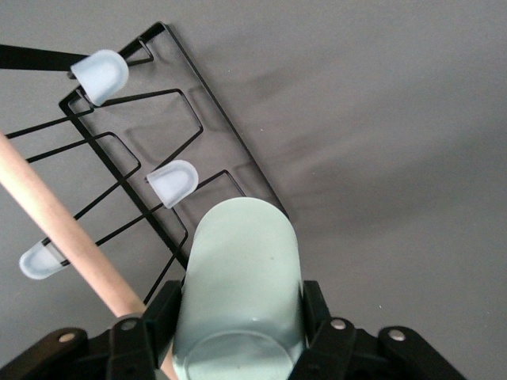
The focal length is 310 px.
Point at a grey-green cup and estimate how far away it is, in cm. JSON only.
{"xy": [239, 284], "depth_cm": 12.8}
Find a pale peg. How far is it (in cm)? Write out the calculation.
Pixel: (173, 181)
Edge pixels: (156, 193), (193, 166)
Apparent span = √((193 − 156)² + (193 − 166)²) = 46 px
Actual span ≈ 2.5 cm
Depth = focal length × actual span / apparent span = 310 × 2.5 / 46 = 16.8 cm
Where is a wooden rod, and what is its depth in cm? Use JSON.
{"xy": [68, 229], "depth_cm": 15.0}
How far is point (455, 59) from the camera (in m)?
0.272
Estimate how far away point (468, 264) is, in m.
0.339
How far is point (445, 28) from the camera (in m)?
0.264
